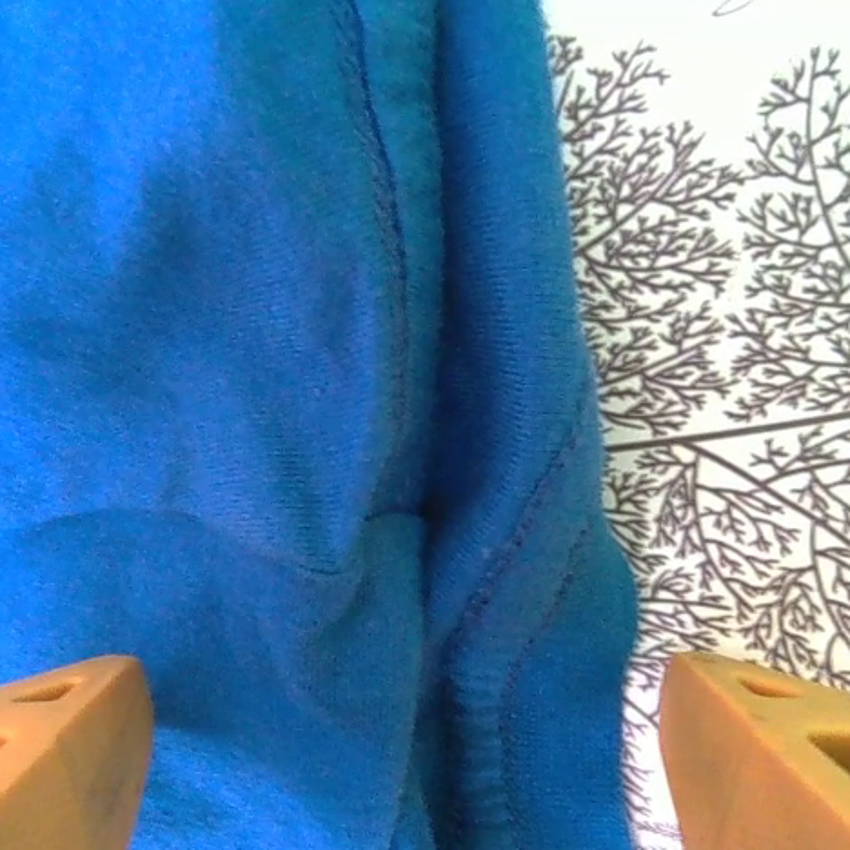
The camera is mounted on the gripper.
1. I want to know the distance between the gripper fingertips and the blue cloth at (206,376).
Around 48 millimeters.
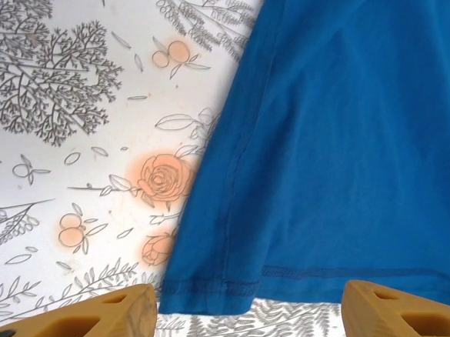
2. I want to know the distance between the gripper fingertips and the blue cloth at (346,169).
Around 164 millimeters.
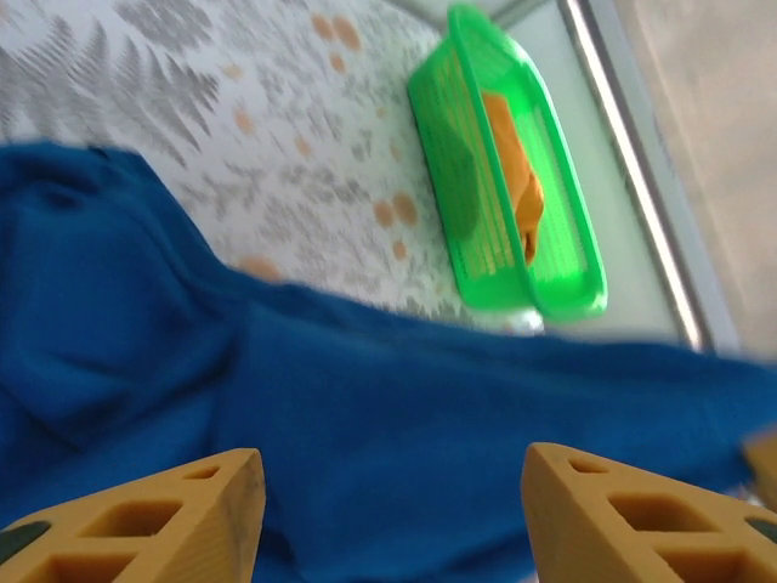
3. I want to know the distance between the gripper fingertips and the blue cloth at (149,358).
Around 171 millimeters.
